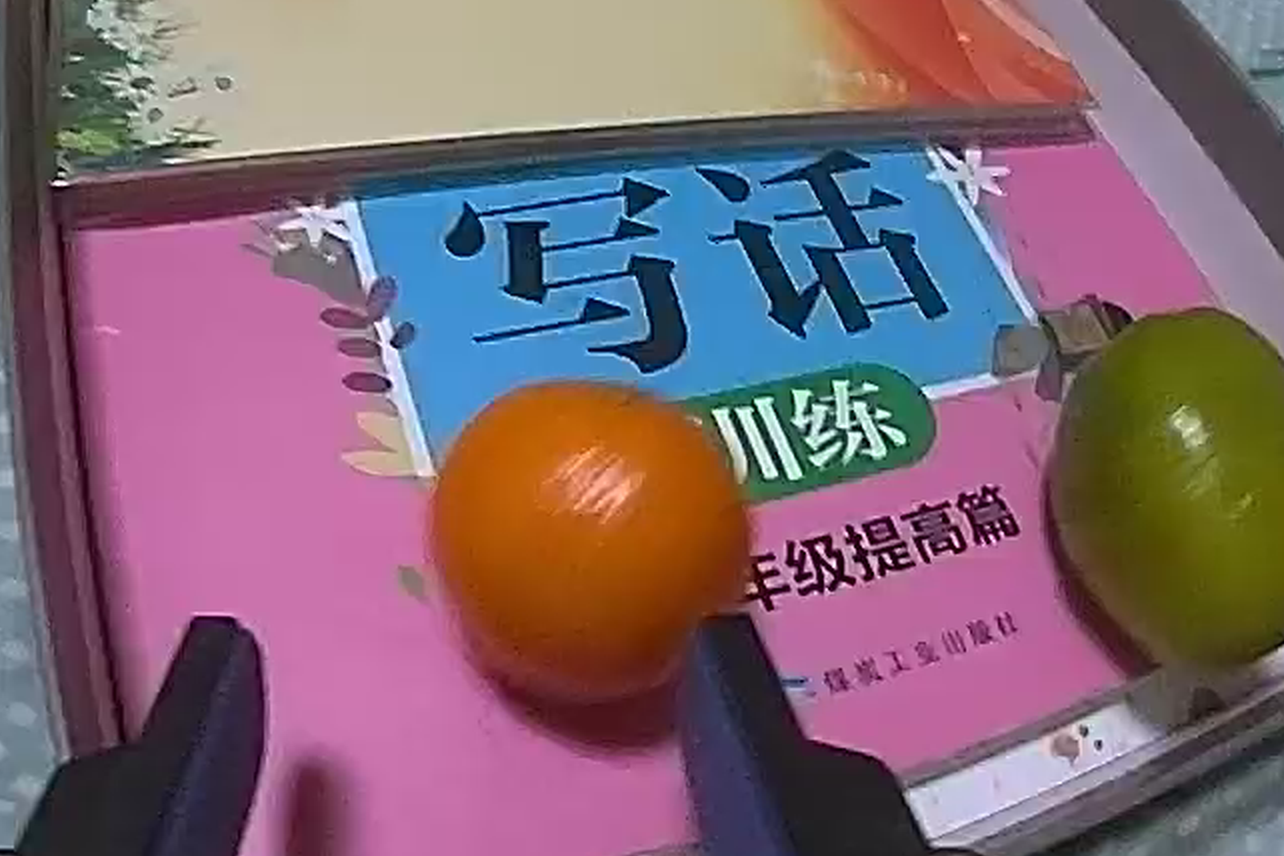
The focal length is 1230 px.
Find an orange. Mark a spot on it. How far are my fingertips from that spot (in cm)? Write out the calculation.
Where the fingertips would meet: pixel (480, 651), depth: about 13.1 cm
Orange: pixel (589, 525), depth: about 13.0 cm
Forward = object depth - fingertip depth = 13.0 - 13.1 = -0.1 cm
Right of the fingertips: about 1.2 cm
Down from the fingertips: about -1.4 cm
Total distance = sqrt(forward^2 + right^2 + down^2) = sqrt((-0.1)^2 + 1.2^2 + (-1.4)^2) = 1.8 cm
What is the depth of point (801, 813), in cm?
8.3
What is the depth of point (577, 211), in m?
0.208
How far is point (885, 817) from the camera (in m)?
0.082
